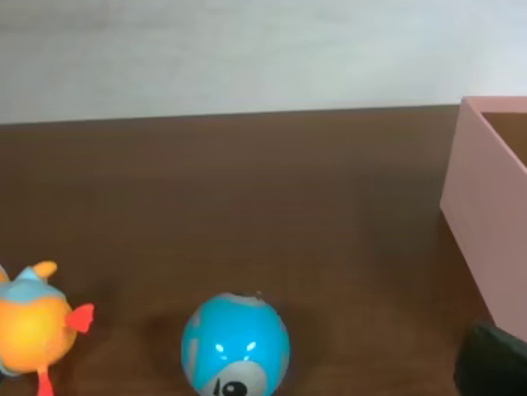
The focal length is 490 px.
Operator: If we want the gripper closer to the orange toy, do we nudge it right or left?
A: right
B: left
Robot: B: left
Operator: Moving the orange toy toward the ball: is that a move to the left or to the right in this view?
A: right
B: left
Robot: A: right
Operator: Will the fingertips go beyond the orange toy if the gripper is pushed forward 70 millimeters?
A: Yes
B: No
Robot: B: No
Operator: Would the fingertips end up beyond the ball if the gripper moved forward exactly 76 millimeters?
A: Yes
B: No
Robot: B: No
